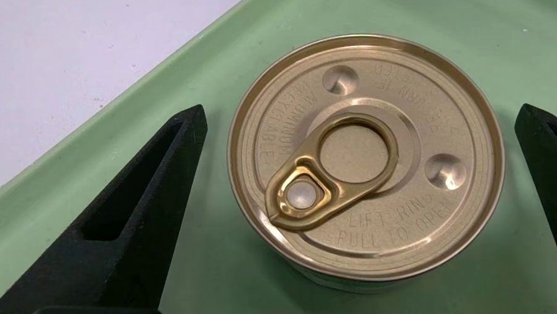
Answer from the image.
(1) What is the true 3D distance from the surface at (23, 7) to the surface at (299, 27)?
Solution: ~12.6 centimetres
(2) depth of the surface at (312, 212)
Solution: ~9.2 centimetres
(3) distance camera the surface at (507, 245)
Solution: ~11.5 centimetres
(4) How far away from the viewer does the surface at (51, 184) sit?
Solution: ~13.8 centimetres
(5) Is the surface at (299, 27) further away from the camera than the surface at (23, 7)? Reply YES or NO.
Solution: NO
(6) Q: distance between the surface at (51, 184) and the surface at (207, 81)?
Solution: ~6.1 centimetres
